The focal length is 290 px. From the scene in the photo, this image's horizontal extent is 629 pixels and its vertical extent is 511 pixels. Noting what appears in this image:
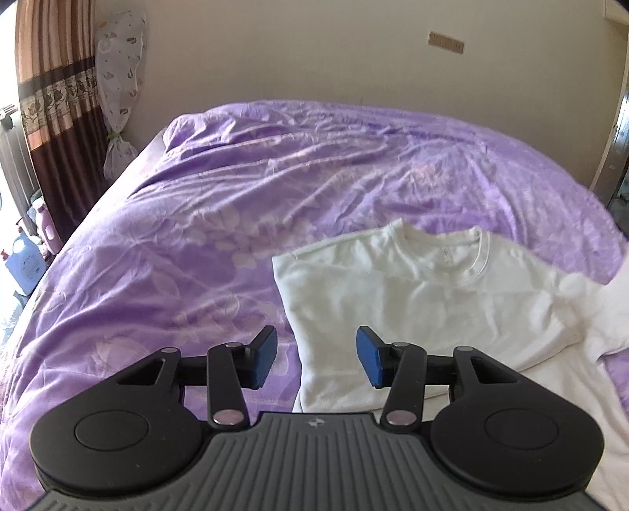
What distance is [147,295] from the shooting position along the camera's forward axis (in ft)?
0.987

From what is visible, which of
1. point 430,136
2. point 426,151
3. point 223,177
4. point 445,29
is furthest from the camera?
point 445,29

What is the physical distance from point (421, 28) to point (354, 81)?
59.0 cm

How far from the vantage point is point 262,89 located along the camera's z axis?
1515 mm

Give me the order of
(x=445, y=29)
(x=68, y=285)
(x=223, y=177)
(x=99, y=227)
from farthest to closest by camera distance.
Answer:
(x=445, y=29) > (x=223, y=177) > (x=99, y=227) > (x=68, y=285)

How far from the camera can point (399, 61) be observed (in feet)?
4.708

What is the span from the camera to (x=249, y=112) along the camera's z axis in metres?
0.780

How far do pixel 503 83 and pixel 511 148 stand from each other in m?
1.189

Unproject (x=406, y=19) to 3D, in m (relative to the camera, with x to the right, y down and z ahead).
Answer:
(0.554, -1.445, 1.248)

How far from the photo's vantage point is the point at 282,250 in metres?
0.407

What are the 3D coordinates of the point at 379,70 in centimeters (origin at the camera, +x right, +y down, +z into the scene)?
(39.8, -114.7, 147.7)

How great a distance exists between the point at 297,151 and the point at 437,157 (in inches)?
15.85

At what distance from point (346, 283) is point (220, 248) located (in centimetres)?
17.2

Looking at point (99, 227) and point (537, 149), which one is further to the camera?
point (537, 149)

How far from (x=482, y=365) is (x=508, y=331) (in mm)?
337

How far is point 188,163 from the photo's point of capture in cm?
52.6

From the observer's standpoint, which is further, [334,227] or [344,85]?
[344,85]

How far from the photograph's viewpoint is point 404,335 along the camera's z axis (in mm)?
326

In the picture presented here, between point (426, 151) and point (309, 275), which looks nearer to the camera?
point (309, 275)

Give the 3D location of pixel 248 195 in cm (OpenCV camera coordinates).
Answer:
(-10.3, -10.2, 44.8)

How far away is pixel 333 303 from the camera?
34.2 centimetres

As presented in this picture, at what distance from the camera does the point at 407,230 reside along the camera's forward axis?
17.96 inches

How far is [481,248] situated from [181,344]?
46.6cm
